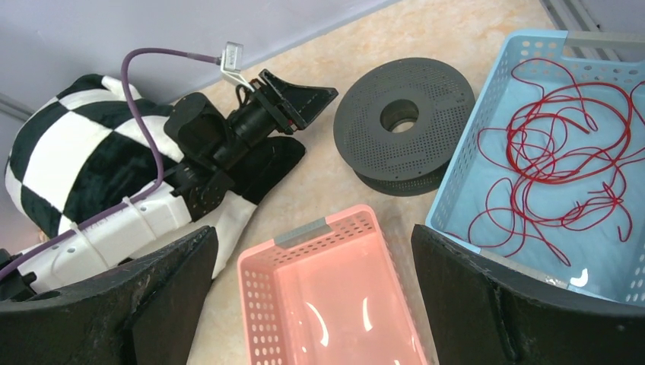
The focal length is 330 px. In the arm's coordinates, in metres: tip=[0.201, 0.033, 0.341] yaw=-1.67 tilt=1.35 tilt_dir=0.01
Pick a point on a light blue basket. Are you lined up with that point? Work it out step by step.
Light blue basket: pixel (605, 273)
Spot straight below the gripper: (423, 304)
Gap right in the image: about 0.200 m
Gap up in the image: about 0.024 m
Image right, in the arm's axes = (cos(yaw), sin(yaw)) = (cos(-1.67), sin(-1.67)) = (-0.099, -0.995)
Image up, in the arm's axes = (-sin(yaw), cos(yaw)) = (0.995, -0.099)
Move = gap right * image right + gap up * image up = 0.200 * (-0.099, -0.995) + 0.024 * (0.995, -0.099) = (0.004, -0.201) m
New position = tip + move = (0.201, 0.033) + (0.004, -0.201) = (0.205, -0.168) m
Length of the move = sqrt(0.004^2 + (-0.201)^2) = 0.201 m
Lined up (within 0.02 m)? 0.201 >= 0.02, so no
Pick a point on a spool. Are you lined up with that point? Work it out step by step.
Spool: pixel (413, 94)
Spot straight below the gripper: (423, 304)
Gap right in the image: about 0.032 m, after correcting for the viewing angle (in raw pixels, the point is left of the landing spot)
Gap up in the image: about 0.277 m
Image right, in the arm's axes = (cos(yaw), sin(yaw)) = (cos(-1.67), sin(-1.67)) = (-0.099, -0.995)
Image up, in the arm's axes = (-sin(yaw), cos(yaw)) = (0.995, -0.099)
Move = gap right * image right + gap up * image up = 0.032 * (-0.099, -0.995) + 0.277 * (0.995, -0.099) = (0.272, -0.059) m
New position = tip + move = (0.201, 0.033) + (0.272, -0.059) = (0.473, -0.026) m
Length of the move = sqrt(0.272^2 + (-0.059)^2) = 0.278 m
Lined up (within 0.02 m)? 0.278 >= 0.02, so no
